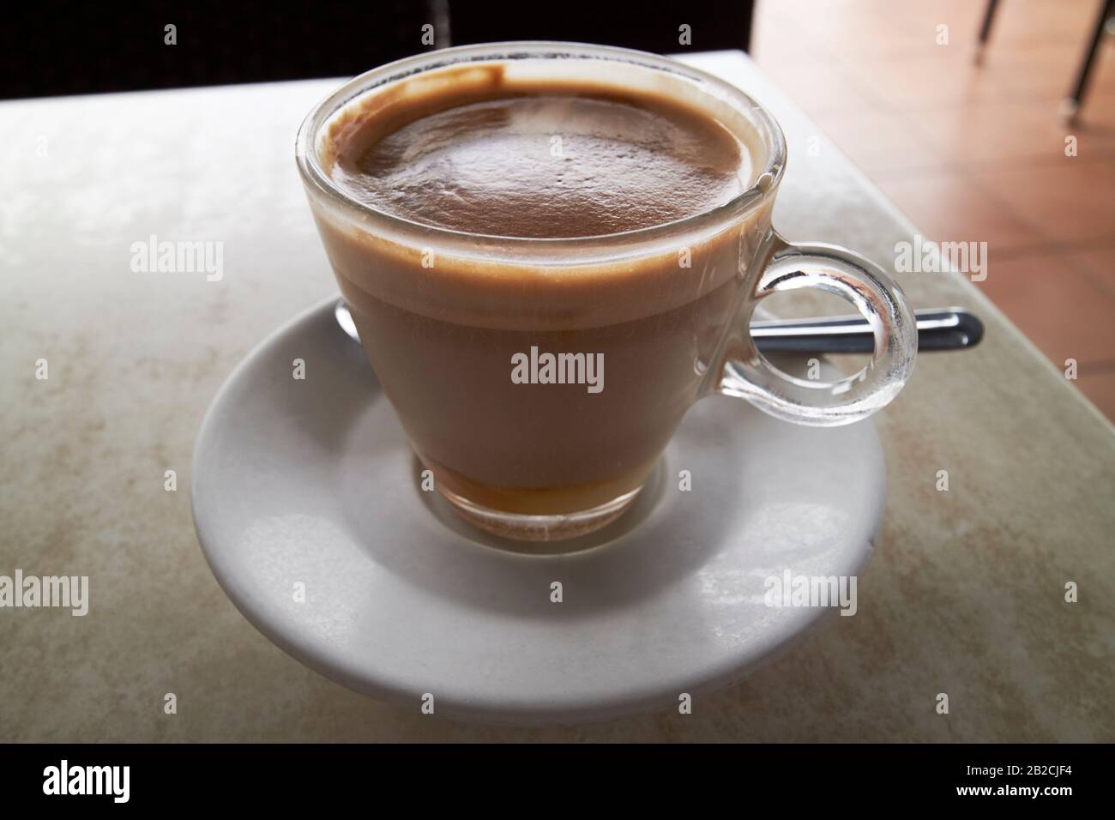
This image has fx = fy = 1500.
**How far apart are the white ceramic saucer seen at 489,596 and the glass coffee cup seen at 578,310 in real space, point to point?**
Approximately 5.3 cm

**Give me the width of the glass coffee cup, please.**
Approximately 8.9 cm

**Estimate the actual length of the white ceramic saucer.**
Approximately 11.7 cm

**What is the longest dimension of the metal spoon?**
Approximately 13.5 cm

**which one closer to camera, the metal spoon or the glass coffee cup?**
The glass coffee cup

